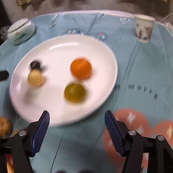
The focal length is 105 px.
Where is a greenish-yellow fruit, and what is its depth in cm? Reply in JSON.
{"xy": [75, 93], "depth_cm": 18.1}
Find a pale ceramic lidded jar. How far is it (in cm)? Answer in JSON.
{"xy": [21, 31], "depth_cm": 34.4}
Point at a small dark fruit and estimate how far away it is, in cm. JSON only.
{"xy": [35, 65], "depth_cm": 23.8}
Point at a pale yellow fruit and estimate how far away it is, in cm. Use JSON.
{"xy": [35, 77], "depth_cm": 21.0}
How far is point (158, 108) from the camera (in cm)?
15.9
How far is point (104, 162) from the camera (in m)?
0.14
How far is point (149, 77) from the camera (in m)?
0.20
